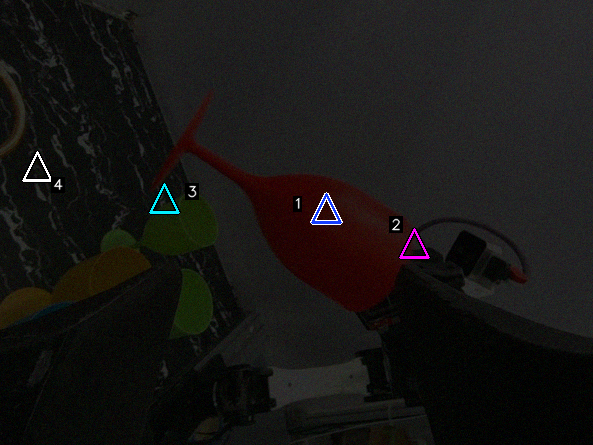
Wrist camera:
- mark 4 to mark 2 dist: 64.5 centimetres.
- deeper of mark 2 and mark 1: Mark 2.
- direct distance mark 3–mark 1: 55.4 centimetres.
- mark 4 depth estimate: 50.0 centimetres.
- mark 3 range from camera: 72.0 centimetres.
